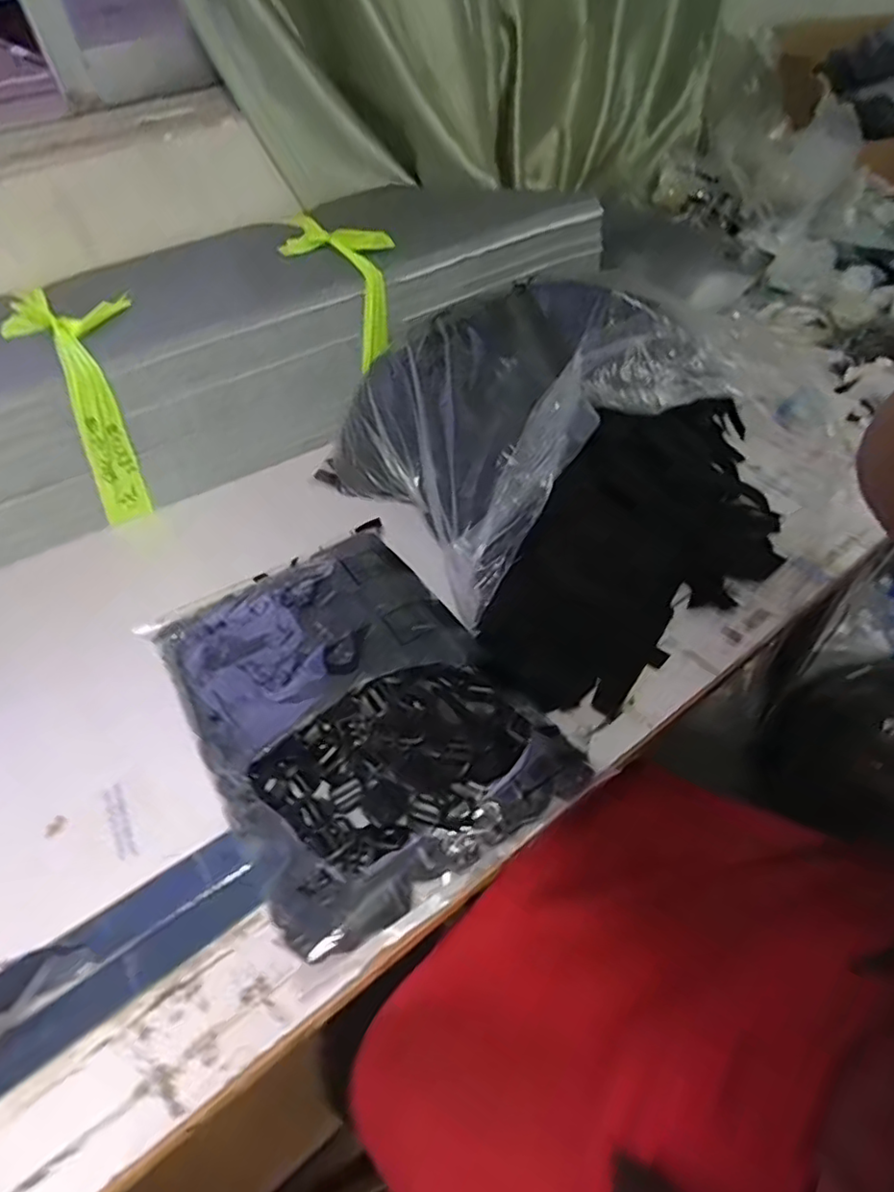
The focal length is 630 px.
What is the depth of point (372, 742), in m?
0.560
